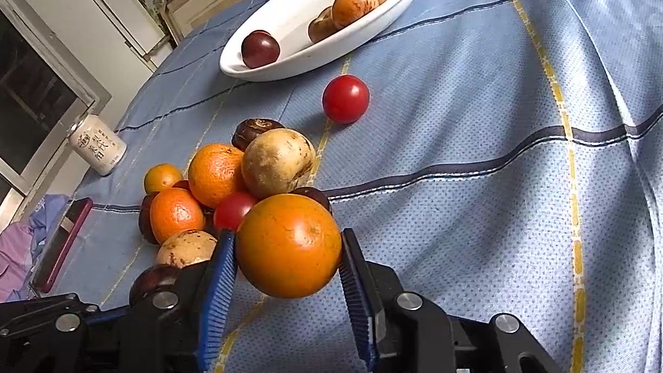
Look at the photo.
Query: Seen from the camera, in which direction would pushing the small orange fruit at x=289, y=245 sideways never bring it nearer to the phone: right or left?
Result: Right
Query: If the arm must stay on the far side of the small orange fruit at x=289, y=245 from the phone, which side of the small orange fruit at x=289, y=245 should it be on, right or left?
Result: Right
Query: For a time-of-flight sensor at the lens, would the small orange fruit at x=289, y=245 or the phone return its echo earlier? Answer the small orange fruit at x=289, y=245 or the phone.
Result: The small orange fruit
